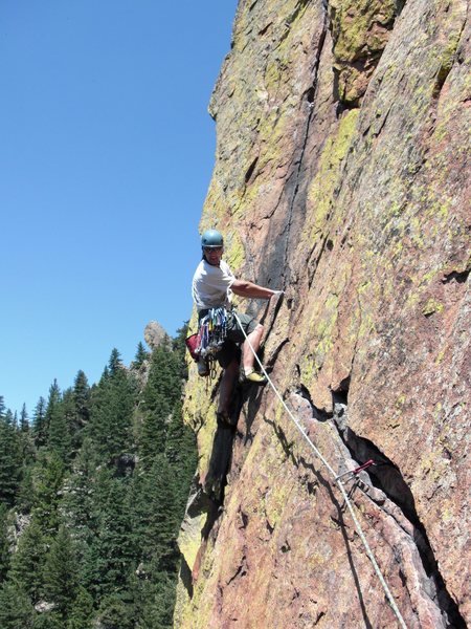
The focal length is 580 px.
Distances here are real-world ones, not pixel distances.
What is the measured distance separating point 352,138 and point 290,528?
14.4 feet

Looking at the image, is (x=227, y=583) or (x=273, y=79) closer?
(x=227, y=583)

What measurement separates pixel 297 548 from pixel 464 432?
2.23 m

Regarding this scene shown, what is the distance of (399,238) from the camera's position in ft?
16.3

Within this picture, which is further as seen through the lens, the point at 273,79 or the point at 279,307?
the point at 273,79

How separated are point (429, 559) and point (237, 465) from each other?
15.4ft

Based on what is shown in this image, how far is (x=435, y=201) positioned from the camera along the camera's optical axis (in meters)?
4.63

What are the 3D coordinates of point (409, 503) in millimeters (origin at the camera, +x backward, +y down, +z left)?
(-4129, 1343, -1239)

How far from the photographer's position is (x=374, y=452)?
181 inches

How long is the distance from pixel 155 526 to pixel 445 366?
6289 cm

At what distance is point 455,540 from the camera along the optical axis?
3469 mm

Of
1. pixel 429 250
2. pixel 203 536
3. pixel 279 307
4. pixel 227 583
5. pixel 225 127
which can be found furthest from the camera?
pixel 225 127

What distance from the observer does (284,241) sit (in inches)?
336

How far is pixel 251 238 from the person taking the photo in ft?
31.7

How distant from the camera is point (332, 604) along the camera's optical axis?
4523mm

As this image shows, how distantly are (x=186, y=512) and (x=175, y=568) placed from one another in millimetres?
55135

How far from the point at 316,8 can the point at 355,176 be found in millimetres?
4998

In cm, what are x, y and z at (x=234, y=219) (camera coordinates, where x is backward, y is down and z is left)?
(-1070, -175, 1)

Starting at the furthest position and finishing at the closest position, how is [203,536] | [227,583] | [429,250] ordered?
[203,536] → [227,583] → [429,250]

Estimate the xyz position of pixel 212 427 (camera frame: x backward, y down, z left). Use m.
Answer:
(-9.66, 1.87, 0.37)

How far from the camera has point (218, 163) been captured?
1266cm

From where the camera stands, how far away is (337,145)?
24.9ft

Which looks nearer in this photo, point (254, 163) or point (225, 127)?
point (254, 163)
